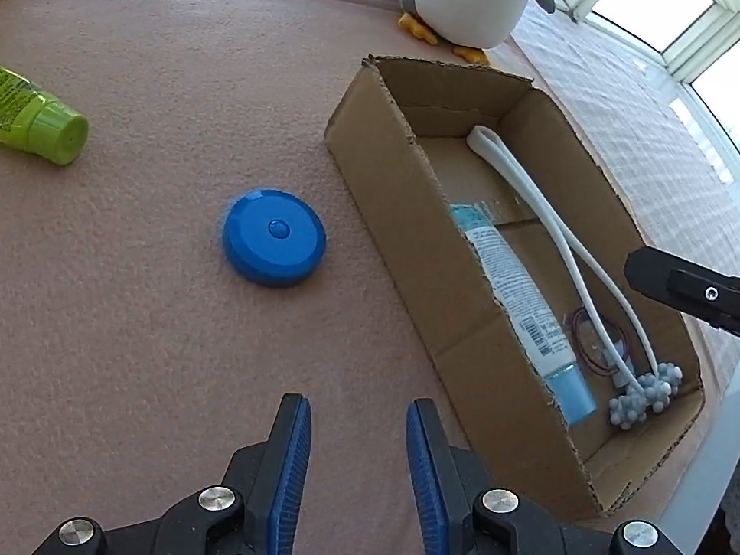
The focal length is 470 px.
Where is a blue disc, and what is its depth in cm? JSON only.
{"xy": [272, 234], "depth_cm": 21.5}
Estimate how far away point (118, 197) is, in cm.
20.2
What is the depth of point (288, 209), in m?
0.23
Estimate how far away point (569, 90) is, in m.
0.53
